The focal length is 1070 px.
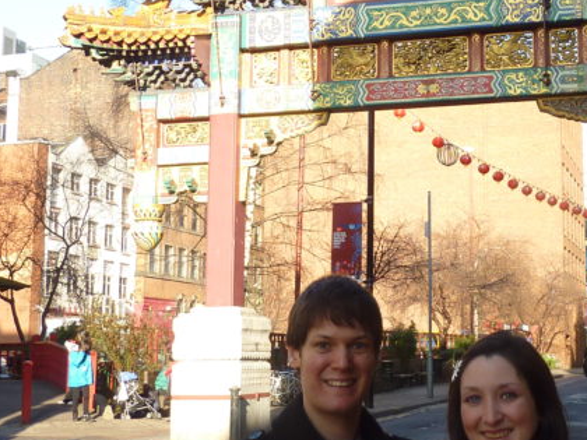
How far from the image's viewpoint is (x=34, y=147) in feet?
153

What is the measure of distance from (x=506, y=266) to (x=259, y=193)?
33092 mm

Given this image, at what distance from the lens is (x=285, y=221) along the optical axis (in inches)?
1628

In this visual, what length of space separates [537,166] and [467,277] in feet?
57.6

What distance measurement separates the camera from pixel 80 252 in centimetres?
4860

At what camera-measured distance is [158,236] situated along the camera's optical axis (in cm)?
1973

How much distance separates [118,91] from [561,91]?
119ft

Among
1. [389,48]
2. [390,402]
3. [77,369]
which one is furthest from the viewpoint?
[390,402]

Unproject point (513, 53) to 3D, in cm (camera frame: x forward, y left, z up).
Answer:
(1670, -349, 265)

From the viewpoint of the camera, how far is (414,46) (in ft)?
56.9

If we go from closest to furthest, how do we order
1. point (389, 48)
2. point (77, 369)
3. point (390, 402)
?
point (389, 48), point (77, 369), point (390, 402)

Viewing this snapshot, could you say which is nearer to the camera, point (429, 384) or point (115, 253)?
point (429, 384)

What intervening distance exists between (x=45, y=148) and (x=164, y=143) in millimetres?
28510

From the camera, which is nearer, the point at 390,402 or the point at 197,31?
the point at 197,31

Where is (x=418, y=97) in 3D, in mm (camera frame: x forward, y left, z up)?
(17150, -2021, 1989)

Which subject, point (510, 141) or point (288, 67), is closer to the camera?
point (288, 67)

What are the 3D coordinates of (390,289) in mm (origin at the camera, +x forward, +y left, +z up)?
(61181, -5588, -3997)

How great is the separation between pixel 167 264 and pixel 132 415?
31745mm

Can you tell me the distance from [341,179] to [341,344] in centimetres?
5411

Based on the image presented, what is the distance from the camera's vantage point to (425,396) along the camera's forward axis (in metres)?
33.7

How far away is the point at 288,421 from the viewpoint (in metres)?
2.54

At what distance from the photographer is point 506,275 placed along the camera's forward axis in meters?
60.1

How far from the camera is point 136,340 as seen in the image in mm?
26556
